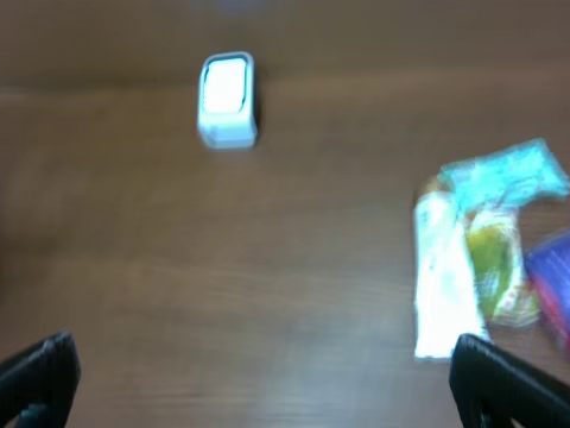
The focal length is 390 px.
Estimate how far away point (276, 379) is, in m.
0.476
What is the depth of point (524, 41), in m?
0.579
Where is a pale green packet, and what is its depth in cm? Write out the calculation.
Position in the image: (501, 178)
Edge pixels: (454, 195), (558, 165)
Span in the image = √((558 - 454)² + (195 - 165)²) = 108 px
Actual span ≈ 13.1 cm
Depth = focal length · actual span / span in the image = 390 · 13.1 / 108 = 47.3 cm
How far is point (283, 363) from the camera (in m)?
0.484
